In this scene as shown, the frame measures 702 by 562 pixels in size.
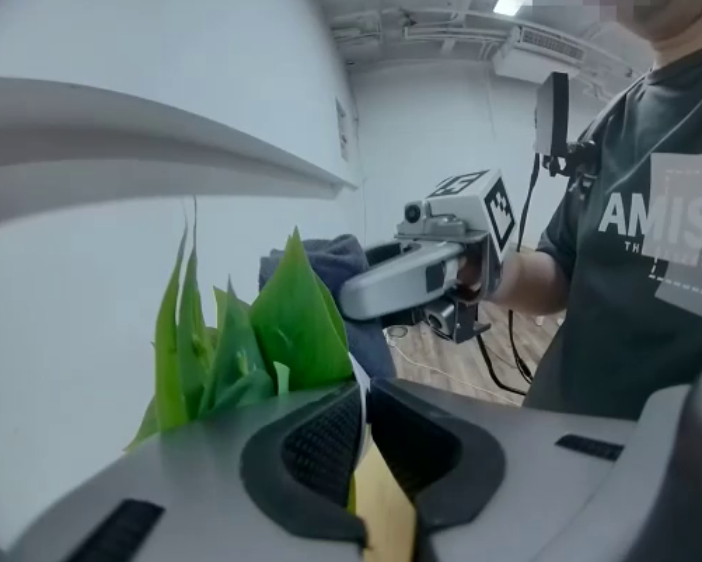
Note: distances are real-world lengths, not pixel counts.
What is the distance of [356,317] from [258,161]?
0.960m

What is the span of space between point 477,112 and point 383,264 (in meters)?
2.988

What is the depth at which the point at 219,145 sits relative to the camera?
53.8 cm

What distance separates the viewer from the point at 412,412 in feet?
0.228

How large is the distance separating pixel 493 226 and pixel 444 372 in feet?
5.397

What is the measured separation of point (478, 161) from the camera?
6.604 ft

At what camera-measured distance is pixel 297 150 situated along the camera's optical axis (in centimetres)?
85.0

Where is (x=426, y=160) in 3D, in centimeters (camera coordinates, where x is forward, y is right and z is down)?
(216.8, 86.9, -141.0)

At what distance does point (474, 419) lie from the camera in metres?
0.056

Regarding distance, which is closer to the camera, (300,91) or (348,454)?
(348,454)

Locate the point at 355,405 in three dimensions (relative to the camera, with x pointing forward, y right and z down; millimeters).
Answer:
(94, 2, 60)

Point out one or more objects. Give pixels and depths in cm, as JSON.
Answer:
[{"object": "leaves", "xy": [265, 334], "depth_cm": 10.8}]

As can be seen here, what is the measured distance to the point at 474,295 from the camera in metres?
0.171

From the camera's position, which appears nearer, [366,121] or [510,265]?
[510,265]

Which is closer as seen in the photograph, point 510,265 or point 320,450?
point 320,450

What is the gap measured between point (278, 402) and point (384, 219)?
8.412ft

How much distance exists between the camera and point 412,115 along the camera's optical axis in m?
2.057

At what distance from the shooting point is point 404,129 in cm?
213.0
